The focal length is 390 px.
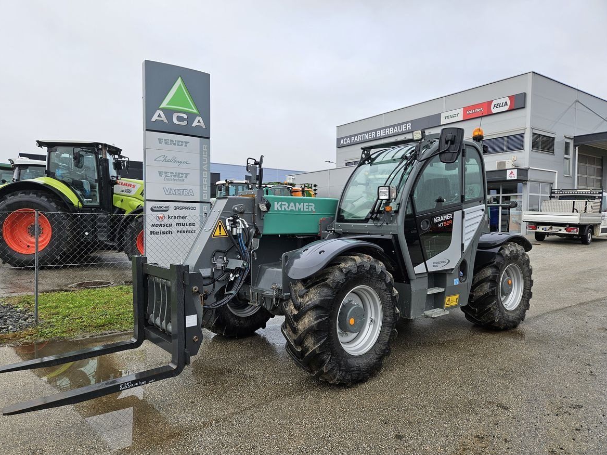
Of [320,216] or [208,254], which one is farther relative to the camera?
[320,216]

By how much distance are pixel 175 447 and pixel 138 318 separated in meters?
1.24

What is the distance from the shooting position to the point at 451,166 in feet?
15.0

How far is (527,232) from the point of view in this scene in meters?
20.1

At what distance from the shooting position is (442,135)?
3961 mm

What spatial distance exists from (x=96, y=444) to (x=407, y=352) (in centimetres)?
304

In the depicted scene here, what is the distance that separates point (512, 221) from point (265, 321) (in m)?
18.9

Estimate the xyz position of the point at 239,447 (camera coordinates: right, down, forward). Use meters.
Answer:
(-0.42, 1.44, 2.57)

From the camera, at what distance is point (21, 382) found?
3.43m

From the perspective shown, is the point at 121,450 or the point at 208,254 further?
the point at 208,254

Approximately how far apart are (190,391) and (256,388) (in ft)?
1.84

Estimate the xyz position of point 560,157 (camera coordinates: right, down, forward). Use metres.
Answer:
(13.96, -3.79, 21.43)

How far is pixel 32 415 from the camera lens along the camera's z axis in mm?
2923

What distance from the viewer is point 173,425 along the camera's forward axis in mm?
2822

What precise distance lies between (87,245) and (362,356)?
822 cm

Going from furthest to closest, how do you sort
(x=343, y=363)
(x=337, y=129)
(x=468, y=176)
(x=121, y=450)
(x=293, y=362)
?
(x=337, y=129) → (x=468, y=176) → (x=293, y=362) → (x=343, y=363) → (x=121, y=450)

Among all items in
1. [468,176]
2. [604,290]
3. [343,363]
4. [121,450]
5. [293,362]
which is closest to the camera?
[121,450]

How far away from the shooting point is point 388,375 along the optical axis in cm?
373

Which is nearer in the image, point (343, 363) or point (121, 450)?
point (121, 450)

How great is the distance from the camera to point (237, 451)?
2.53 meters

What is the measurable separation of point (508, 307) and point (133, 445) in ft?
15.7

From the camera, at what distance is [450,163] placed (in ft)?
14.0

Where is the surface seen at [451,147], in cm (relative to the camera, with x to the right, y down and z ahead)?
(147, -79, 390)
